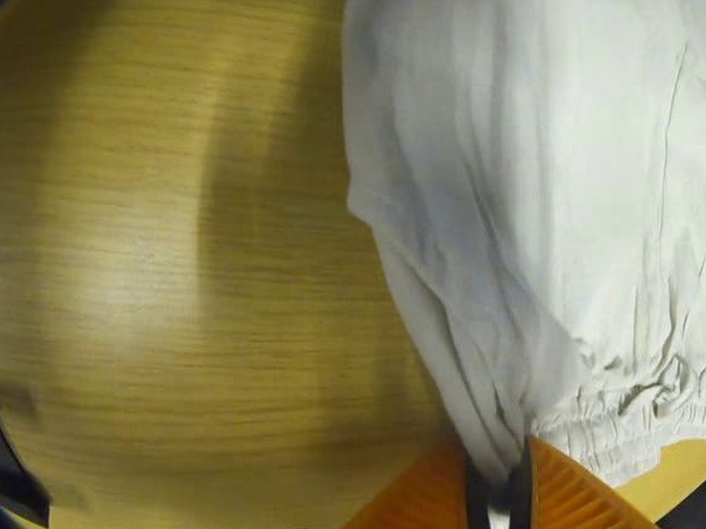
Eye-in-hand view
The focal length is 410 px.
* **point (313, 503) camera distance:** 0.12 meters
* **point (540, 87) depth estimate:** 0.12 meters
* **camera proximity point (204, 239) vs point (637, 342):** point (204, 239)
* **farther from lens, point (578, 497) or point (249, 42):** point (249, 42)
* **point (501, 73) z distance from camera:** 0.12 meters
